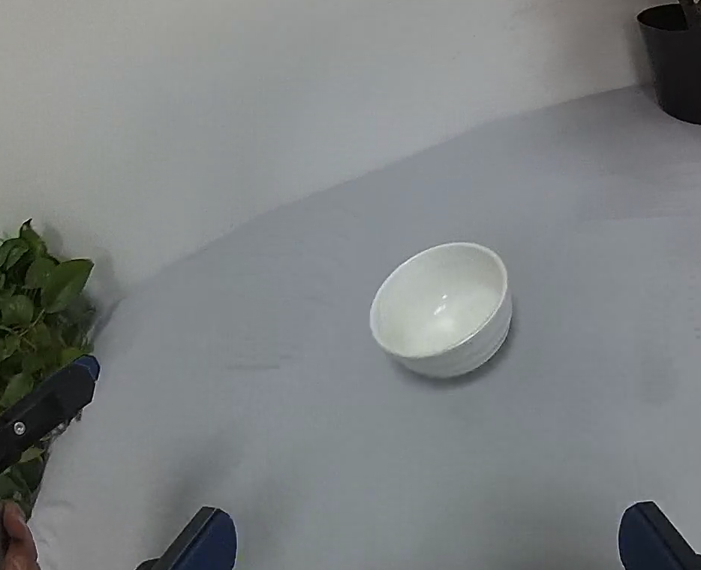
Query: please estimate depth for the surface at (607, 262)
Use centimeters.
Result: The depth is 35.4 centimeters.
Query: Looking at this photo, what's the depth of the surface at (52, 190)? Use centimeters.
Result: About 72.2 centimeters from the camera.
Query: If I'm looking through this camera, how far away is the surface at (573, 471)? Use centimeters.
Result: Estimated at 25.2 centimeters.
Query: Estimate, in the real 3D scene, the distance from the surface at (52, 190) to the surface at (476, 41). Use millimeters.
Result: Just about 732 millimeters.
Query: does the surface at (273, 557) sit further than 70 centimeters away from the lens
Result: no
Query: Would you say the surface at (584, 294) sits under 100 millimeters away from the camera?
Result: no
